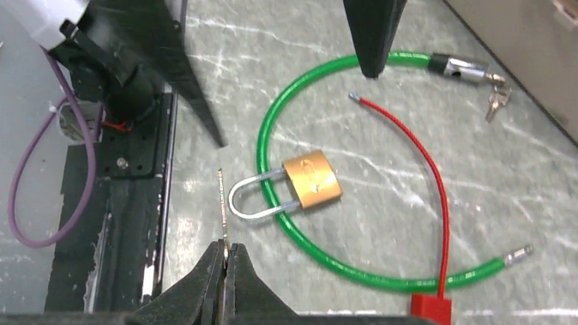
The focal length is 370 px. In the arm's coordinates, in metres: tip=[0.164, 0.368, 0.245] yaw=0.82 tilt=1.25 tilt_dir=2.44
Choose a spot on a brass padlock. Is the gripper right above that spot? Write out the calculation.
Brass padlock: at (307, 171)
Where the gripper would land: (272, 310)
Gap right in the image ≈ 0.042 m
Gap up in the image ≈ 0.138 m
Image right, in the arm's axes = (cos(yaw), sin(yaw)) = (cos(0.82), sin(0.82)) = (0.682, 0.731)
Image up, in the arm's axes = (-sin(yaw), cos(yaw)) = (-0.731, 0.682)
Move = gap right × image right + gap up × image up = 0.042 × (0.682, 0.731) + 0.138 × (-0.731, 0.682) = (-0.072, 0.125) m
New position = tip + move = (0.164, 0.368) + (-0.072, 0.125) = (0.092, 0.493) m
Distance to move = √((-0.072)² + 0.125²) = 0.144 m
Lined up (within 0.02 m)? 0.144 ≥ 0.02, so no
